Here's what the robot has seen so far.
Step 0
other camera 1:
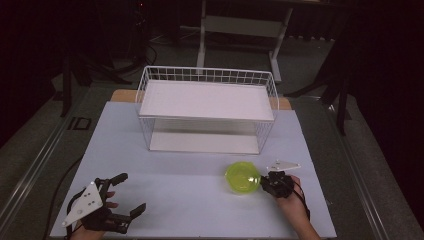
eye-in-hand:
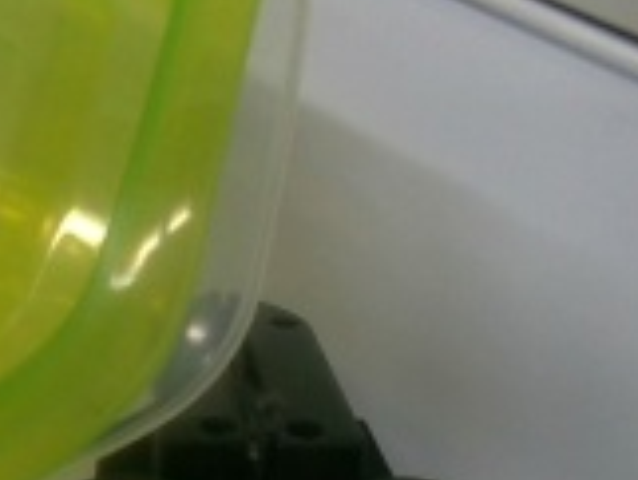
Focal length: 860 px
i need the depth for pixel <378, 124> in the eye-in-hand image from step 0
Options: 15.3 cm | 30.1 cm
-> 15.3 cm
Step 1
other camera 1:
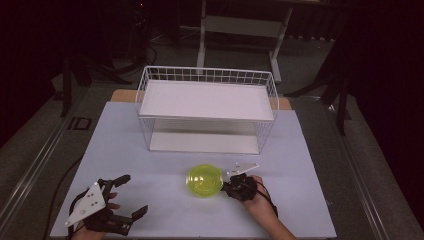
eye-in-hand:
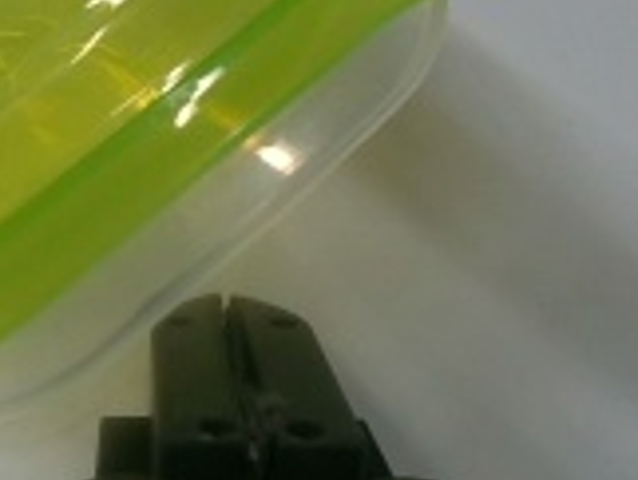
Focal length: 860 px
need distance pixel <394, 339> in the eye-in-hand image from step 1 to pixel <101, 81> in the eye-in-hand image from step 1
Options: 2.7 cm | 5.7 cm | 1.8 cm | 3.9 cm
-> 5.7 cm
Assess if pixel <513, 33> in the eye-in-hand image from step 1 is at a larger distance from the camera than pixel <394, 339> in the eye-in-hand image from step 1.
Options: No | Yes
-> Yes
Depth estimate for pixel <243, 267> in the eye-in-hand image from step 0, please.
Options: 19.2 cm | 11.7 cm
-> 11.7 cm
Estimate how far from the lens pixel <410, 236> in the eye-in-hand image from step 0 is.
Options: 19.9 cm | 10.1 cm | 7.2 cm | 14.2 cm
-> 14.2 cm
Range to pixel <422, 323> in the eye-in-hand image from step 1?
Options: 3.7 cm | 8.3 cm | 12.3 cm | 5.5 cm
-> 12.3 cm
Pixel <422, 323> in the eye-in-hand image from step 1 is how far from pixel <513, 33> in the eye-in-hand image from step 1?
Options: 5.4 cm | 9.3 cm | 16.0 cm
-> 5.4 cm
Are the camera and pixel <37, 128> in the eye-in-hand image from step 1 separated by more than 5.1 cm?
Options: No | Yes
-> Yes
